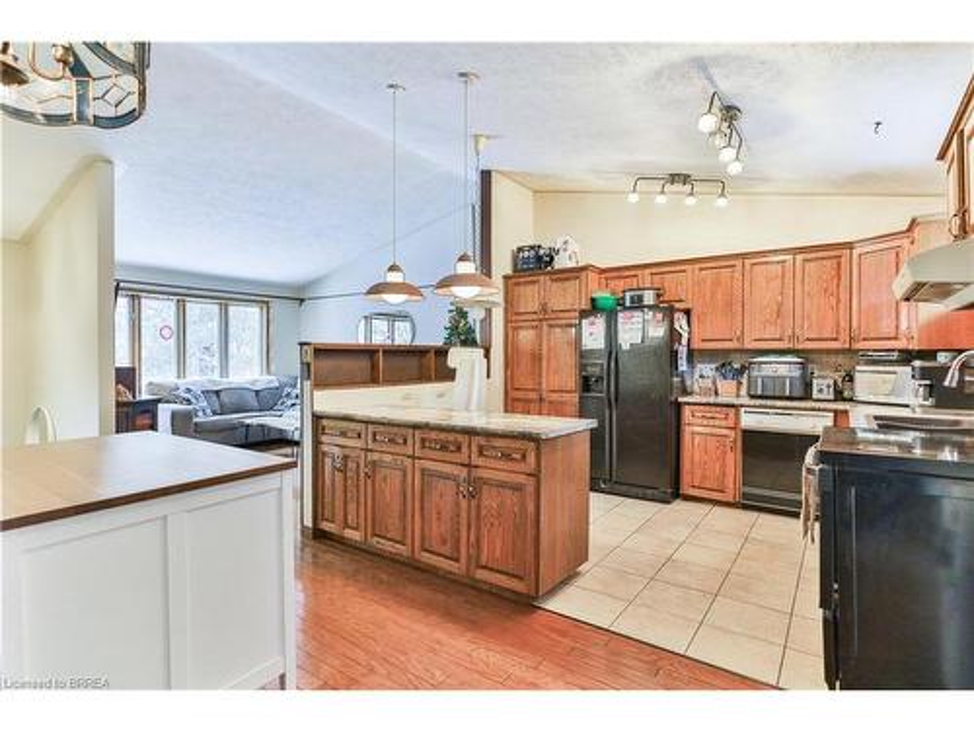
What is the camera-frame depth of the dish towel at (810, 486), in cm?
198.8
